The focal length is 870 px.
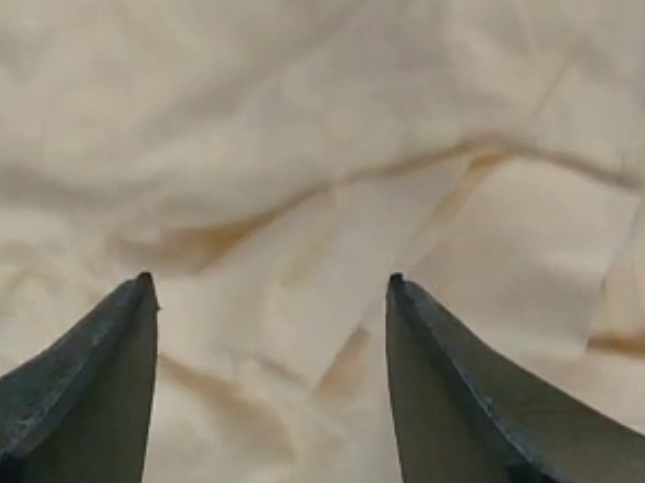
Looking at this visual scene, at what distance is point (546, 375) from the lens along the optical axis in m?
0.34

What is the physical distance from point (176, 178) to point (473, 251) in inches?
4.56

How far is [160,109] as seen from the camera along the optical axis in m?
0.32

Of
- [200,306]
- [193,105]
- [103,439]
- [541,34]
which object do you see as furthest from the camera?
[200,306]

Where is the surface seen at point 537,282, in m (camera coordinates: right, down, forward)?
(0.080, 0.015, 0.328)

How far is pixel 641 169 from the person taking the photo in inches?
12.35

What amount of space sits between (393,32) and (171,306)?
0.458 ft

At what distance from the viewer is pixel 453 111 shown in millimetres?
313

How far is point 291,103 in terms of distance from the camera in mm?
318

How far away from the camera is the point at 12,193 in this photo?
0.34 meters

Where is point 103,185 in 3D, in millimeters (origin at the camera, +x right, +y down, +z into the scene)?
(-86, -22, 337)

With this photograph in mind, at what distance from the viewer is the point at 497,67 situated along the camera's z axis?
306 mm

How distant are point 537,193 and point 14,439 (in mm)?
262

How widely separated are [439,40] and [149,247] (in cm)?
13.8

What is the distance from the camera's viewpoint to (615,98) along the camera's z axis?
0.31 meters

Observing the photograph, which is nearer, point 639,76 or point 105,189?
point 639,76

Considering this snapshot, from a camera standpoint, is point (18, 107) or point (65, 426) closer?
point (65, 426)

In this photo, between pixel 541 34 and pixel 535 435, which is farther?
pixel 541 34

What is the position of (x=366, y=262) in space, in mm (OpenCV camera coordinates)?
(16, 7, 324)

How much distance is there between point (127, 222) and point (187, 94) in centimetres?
5.8

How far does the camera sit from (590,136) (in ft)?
1.02

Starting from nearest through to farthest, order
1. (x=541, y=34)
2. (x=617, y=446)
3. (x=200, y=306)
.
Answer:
(x=617, y=446)
(x=541, y=34)
(x=200, y=306)

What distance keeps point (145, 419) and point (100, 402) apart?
0.04 meters
